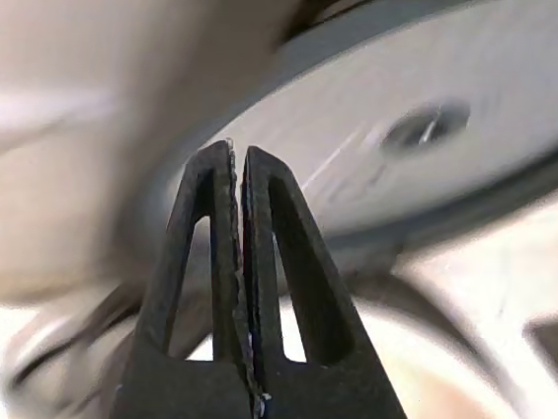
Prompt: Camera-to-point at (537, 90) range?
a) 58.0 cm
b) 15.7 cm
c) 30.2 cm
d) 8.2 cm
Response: c)

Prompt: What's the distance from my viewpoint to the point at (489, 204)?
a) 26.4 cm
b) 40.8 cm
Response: b)

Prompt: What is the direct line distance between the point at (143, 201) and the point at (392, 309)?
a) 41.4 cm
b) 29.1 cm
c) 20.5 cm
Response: c)

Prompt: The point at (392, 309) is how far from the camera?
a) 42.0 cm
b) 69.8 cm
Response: a)

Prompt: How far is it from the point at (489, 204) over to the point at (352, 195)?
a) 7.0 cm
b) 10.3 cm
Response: b)

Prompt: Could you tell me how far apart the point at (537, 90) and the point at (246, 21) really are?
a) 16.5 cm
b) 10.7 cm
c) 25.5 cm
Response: a)

